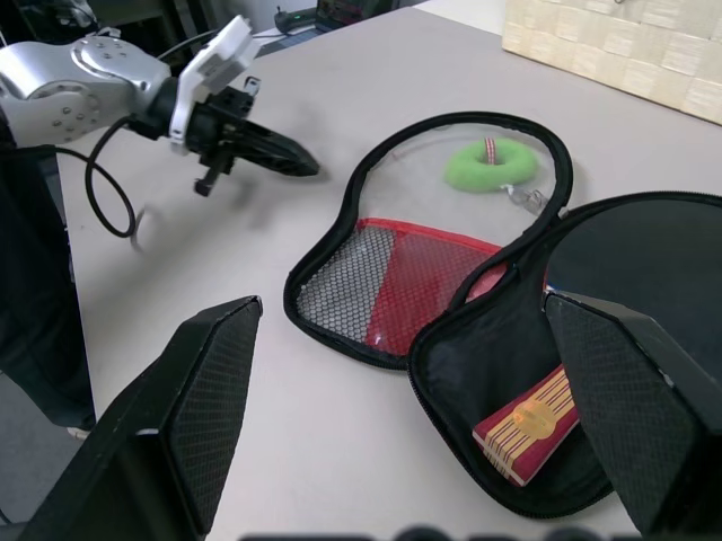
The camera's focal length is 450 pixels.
Q: Compute the depth of the short striped wooden handle at (491, 151) in camera coordinates.
[1] 21.0 cm
[2] 11.6 cm
[3] 38.1 cm
[4] 69.0 cm
A: 3
Q: Compute the depth of the spot at (593, 393) in camera coordinates.
[1] 8.5 cm
[2] 13.8 cm
[3] 22.5 cm
A: 1
Q: Compute the depth of the spot at (234, 94) in camera coordinates.
[1] 12.4 cm
[2] 21.4 cm
[3] 36.8 cm
A: 3
